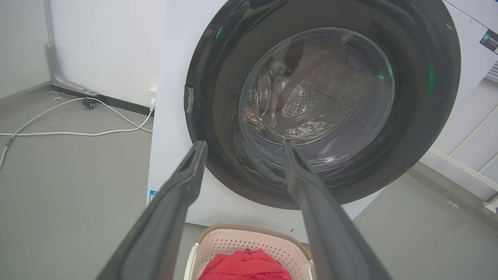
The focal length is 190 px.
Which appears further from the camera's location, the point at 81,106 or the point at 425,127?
the point at 81,106

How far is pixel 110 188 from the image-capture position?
66.0cm

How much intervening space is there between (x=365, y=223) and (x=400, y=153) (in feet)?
2.111

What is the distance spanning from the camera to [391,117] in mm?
380

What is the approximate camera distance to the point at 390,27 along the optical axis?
29.7 cm

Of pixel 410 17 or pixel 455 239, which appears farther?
pixel 455 239

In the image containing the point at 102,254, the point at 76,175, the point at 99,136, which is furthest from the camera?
the point at 99,136

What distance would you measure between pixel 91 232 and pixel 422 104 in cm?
86.4

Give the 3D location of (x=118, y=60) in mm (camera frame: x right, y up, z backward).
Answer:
(-639, 364, -925)

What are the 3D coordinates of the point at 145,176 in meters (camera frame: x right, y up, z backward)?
(-0.400, -0.165, -0.742)

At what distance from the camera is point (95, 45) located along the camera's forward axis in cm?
88.1

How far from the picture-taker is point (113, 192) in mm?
649

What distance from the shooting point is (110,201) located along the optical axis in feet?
2.030

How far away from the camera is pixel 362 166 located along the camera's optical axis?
0.435m

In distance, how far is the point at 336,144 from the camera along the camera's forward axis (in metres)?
0.468

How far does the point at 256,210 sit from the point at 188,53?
0.454 meters

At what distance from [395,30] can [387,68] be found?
63 millimetres

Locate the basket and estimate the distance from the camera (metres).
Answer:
(233,243), 0.524 metres
